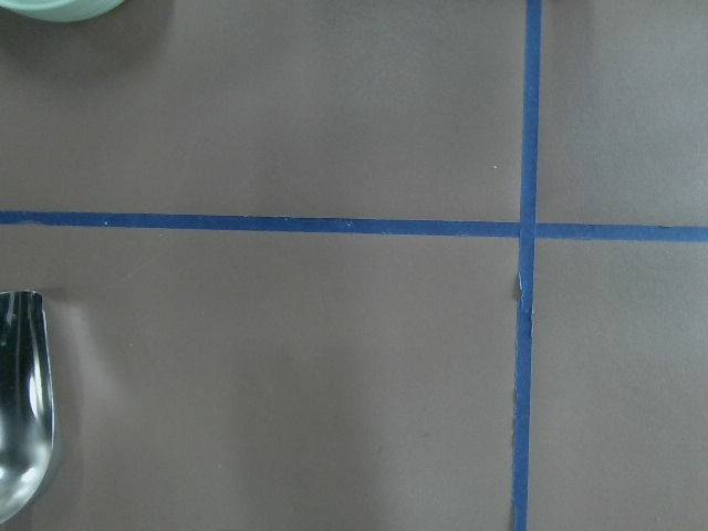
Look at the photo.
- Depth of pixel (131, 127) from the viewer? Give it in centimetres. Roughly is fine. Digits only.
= 36
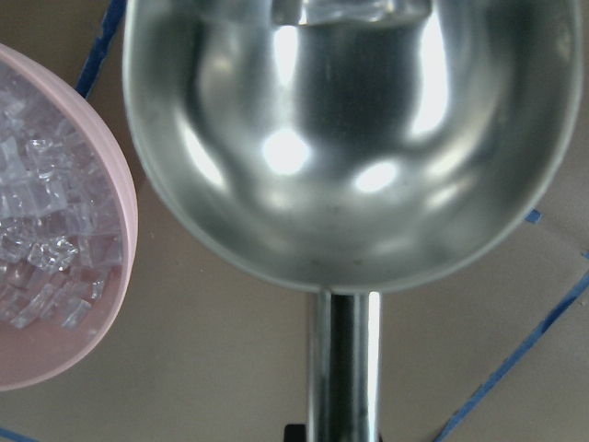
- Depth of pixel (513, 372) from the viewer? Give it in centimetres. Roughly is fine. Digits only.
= 37
